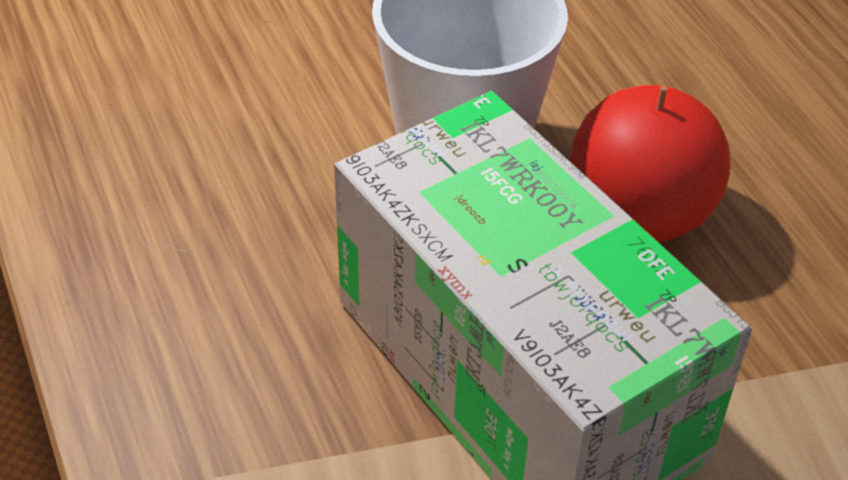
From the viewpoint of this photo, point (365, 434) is 47.4 cm away.
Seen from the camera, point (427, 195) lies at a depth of 44.7 cm.
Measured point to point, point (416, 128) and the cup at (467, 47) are 10.4 cm apart.
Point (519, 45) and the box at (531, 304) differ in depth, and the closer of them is the box at (531, 304).
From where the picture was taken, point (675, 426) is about 42.6 cm away.
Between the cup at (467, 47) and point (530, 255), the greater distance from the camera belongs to the cup at (467, 47).
